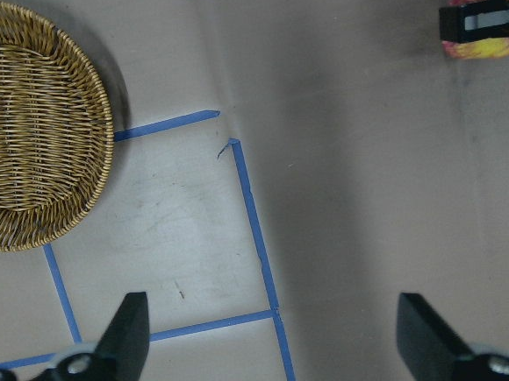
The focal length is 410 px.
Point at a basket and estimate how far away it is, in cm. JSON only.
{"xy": [24, 87], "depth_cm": 42.5}
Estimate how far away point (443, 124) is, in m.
0.421
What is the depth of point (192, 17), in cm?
41.2
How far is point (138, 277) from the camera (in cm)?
46.5
